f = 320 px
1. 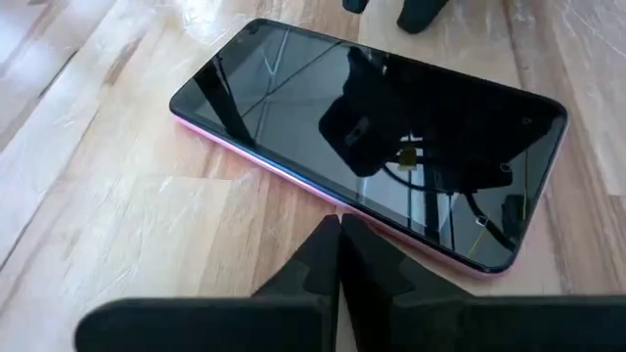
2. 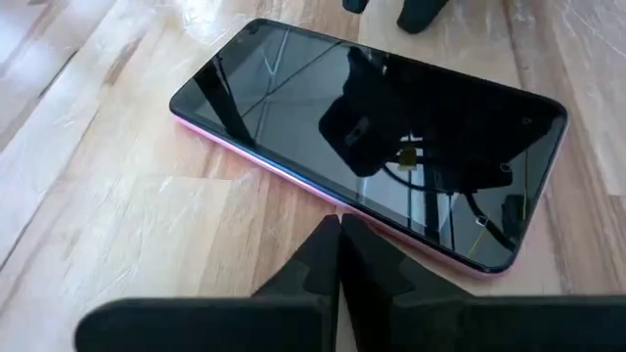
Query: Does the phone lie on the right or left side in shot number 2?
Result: right
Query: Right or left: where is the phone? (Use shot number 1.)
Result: right
